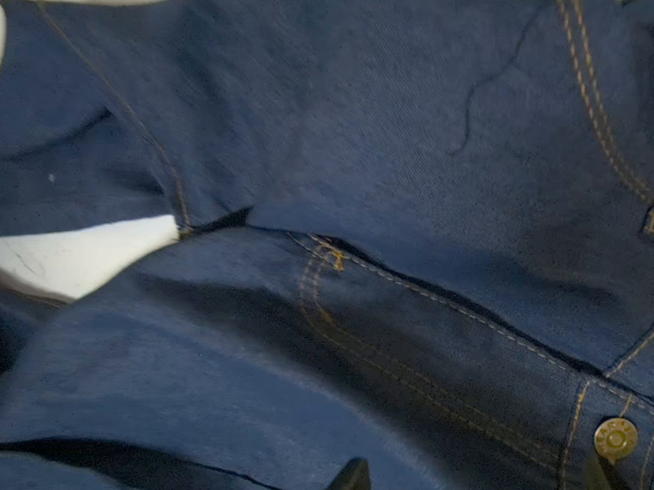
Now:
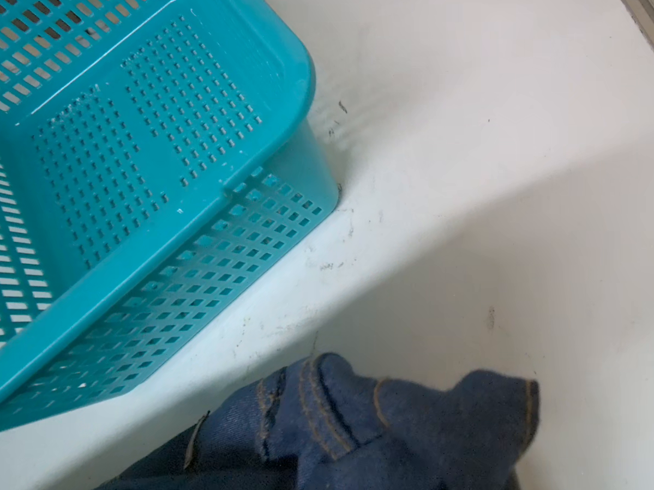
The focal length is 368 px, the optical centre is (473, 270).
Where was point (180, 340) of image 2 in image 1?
out of view
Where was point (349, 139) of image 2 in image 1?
out of view
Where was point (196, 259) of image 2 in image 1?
out of view
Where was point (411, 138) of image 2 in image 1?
out of view
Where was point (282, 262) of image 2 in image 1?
out of view
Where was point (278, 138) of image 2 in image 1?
out of view
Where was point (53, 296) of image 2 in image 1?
out of view
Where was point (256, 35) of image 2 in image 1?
out of view
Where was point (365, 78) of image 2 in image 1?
out of view
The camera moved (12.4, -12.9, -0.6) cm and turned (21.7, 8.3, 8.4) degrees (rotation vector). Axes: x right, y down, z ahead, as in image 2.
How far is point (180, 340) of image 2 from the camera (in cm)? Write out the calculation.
In image 1: out of view, so can't triangulate
Depth by eye: about 23.3 cm
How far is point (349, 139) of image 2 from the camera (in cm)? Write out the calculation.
In image 1: out of view, so can't triangulate
Depth by eye: about 27.1 cm
